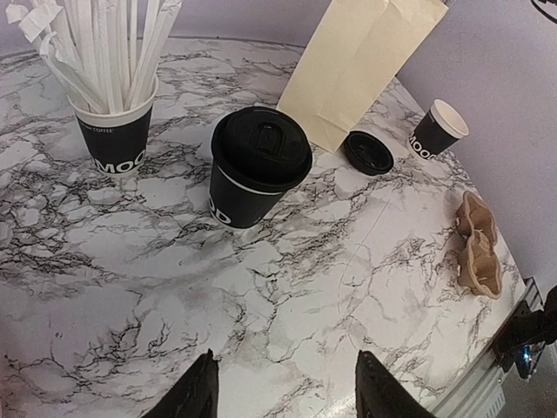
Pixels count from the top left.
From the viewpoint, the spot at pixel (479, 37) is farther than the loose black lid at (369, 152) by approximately 86 millimetres.
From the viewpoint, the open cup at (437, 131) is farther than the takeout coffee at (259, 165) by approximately 245 millimetres.
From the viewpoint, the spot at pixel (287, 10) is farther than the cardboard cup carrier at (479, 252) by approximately 104 millimetres.
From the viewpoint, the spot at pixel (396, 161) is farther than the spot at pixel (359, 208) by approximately 96 millimetres.
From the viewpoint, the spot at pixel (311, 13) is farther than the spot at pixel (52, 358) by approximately 368 millimetres.
